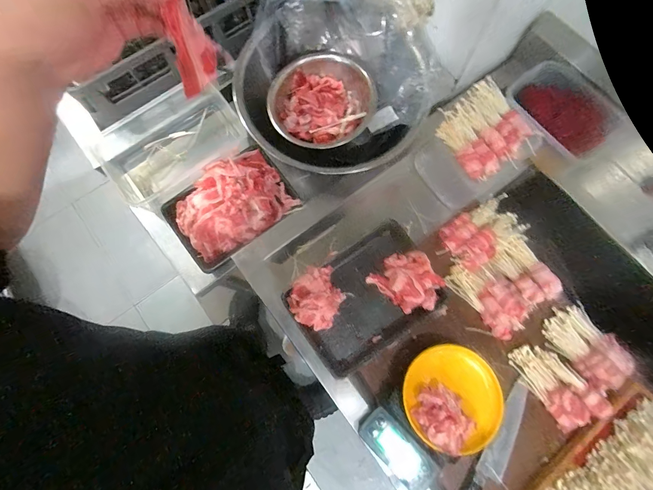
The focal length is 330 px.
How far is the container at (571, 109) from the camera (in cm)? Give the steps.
Edge pixels: (527, 70), (603, 142)
Real size ≈ 19.7 cm
Size in the image = √((603 - 527)² + (142 - 70)²) = 105 px
Depth = focal length · real size / size in the image = 330 · 19.7 / 105 = 61.9 cm
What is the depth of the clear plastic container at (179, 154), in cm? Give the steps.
Edge pixels: (115, 183), (227, 102)
Real size ≈ 27.2 cm
Size in the image = √((227 - 115)² + (183 - 102)²) = 138 px
Depth = focal length · real size / size in the image = 330 · 27.2 / 138 = 65.0 cm
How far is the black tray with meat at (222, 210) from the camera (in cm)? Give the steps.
Edge pixels: (180, 240), (277, 168)
Real size ≈ 22.3 cm
Size in the image = √((277 - 180)² + (240 - 168)²) = 121 px
Depth = focal length · real size / size in the image = 330 · 22.3 / 121 = 60.8 cm
